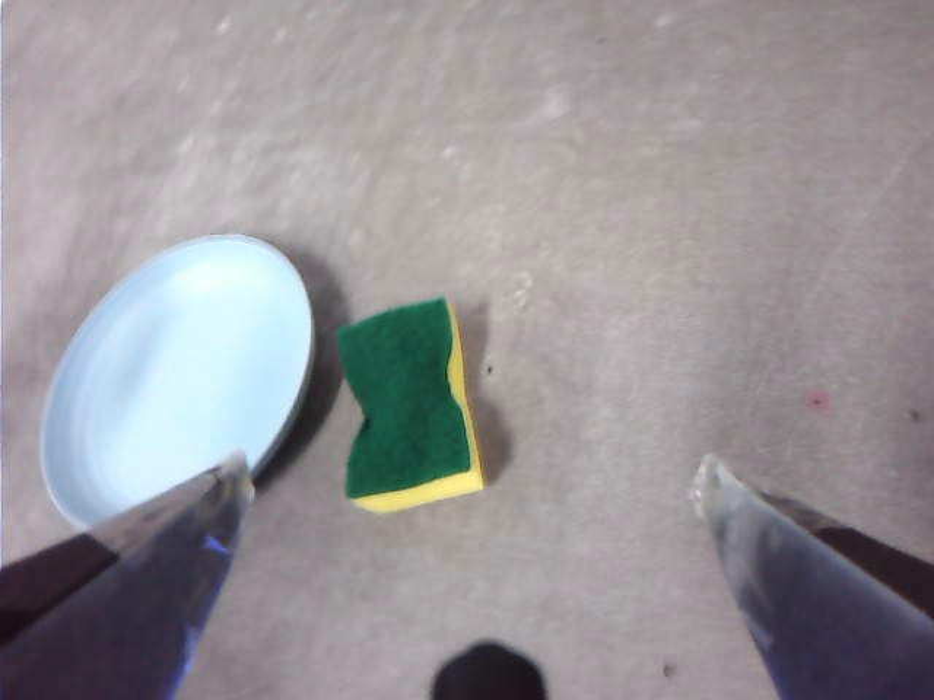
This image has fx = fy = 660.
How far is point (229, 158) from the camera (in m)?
0.523
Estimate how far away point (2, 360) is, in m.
0.519
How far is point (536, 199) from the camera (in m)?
0.397
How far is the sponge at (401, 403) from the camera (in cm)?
34.5
